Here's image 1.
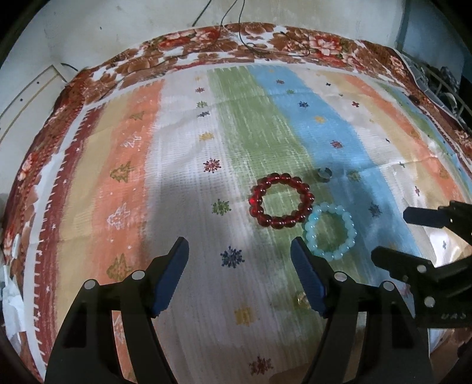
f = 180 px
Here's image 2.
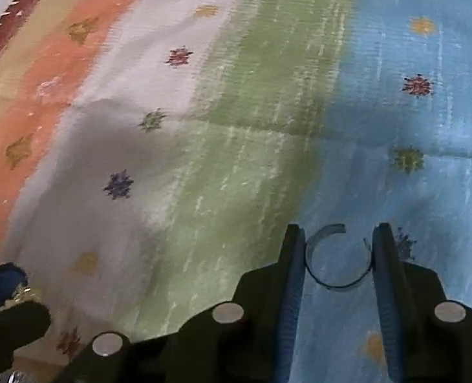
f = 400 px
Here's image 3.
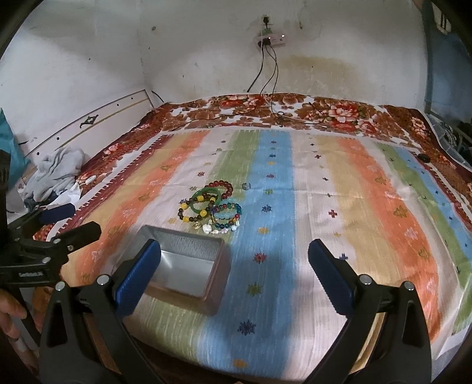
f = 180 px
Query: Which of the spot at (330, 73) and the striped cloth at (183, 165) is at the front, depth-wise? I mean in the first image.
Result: Closer: the striped cloth at (183, 165)
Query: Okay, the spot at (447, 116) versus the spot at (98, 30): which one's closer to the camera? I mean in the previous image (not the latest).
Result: Pretty sure it's the spot at (447, 116).
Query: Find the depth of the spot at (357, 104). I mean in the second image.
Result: Roughly 258mm.
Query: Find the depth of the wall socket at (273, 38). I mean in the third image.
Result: About 762mm from the camera.
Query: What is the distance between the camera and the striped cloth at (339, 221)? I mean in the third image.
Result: Depth: 317mm.
